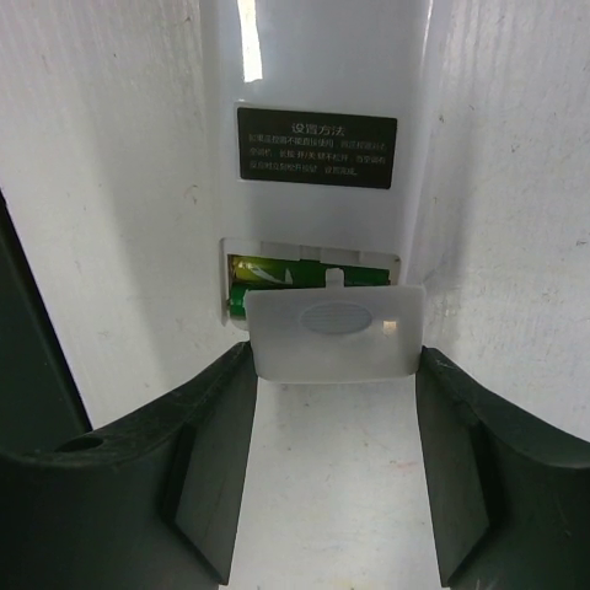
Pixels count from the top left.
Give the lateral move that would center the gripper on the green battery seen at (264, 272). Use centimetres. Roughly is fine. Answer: left by 2 centimetres
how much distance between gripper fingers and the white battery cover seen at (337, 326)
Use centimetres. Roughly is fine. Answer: roughly 2 centimetres
